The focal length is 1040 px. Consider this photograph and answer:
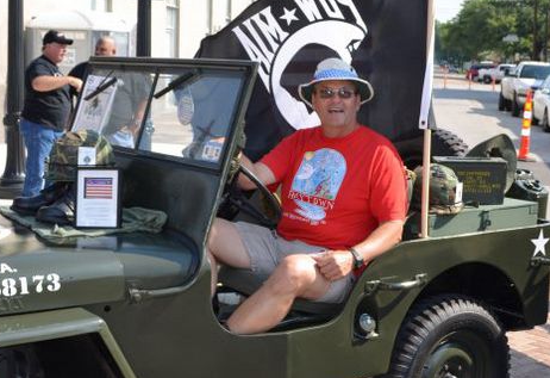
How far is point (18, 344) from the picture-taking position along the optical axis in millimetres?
3458

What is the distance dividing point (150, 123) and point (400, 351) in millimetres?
1473

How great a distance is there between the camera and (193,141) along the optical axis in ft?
14.3

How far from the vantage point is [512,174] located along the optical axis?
17.0 ft

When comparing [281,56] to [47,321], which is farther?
[281,56]

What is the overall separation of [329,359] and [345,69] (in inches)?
48.2

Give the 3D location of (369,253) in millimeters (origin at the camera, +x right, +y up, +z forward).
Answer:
(387, -263, 4240)

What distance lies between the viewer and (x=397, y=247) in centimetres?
437

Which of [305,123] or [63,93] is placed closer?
[305,123]

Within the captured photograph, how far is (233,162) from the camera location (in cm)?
434

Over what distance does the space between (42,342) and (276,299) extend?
0.92 meters

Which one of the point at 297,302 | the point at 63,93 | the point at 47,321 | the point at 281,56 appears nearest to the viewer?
the point at 47,321

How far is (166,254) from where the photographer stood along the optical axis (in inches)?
153

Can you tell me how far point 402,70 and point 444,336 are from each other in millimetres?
1255

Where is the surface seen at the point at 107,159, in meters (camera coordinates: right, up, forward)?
(-0.70, 0.12, 4.43)

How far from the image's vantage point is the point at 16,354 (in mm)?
3835

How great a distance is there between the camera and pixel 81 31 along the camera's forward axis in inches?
725

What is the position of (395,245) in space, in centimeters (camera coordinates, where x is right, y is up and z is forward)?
(51, -24, 436)

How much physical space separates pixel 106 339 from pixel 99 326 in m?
0.06

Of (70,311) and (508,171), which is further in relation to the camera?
(508,171)

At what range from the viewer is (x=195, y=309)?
12.6 feet

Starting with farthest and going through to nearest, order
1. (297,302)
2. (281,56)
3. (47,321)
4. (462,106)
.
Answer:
(462,106), (281,56), (297,302), (47,321)

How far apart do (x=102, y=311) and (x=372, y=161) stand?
138 centimetres
